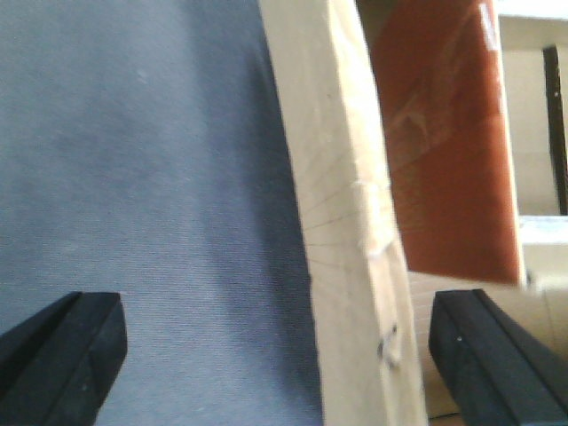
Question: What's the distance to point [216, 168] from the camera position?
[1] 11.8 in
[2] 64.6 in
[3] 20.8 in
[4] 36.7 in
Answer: [1] 11.8 in

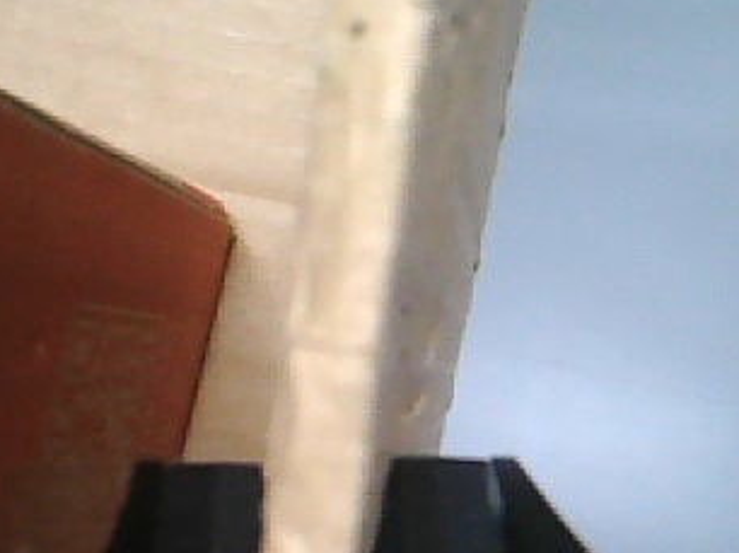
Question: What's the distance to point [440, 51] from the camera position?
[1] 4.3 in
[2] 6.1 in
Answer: [1] 4.3 in

